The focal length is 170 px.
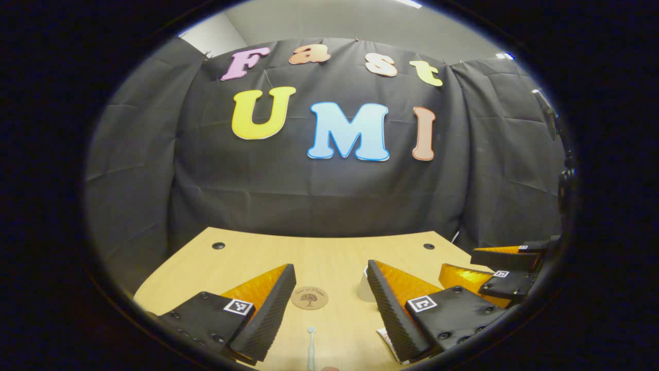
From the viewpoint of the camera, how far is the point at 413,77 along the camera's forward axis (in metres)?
0.51

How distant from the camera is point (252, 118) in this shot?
50.6 centimetres

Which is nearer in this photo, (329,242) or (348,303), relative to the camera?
(348,303)

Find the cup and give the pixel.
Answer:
[366, 289]

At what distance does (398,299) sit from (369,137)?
566 millimetres

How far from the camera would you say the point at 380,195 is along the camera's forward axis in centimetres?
59.8

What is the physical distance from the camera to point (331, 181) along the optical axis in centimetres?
57.2

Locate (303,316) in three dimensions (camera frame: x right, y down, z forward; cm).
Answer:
(-5.1, 24.7, 20.8)

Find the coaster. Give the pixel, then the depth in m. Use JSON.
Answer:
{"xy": [310, 298], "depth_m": 0.257}

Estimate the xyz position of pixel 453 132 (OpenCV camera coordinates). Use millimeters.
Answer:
(580, -323, 581)

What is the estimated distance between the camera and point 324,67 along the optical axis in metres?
0.48

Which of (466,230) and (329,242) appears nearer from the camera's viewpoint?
(329,242)

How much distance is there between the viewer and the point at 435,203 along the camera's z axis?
0.63 meters

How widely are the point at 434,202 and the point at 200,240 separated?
909 millimetres

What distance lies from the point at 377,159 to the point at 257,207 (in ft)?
1.58

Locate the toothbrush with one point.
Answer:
(311,347)

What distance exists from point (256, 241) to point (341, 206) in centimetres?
32.3

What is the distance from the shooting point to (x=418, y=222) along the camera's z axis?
63.6 cm

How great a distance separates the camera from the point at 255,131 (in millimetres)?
514

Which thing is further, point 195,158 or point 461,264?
point 195,158
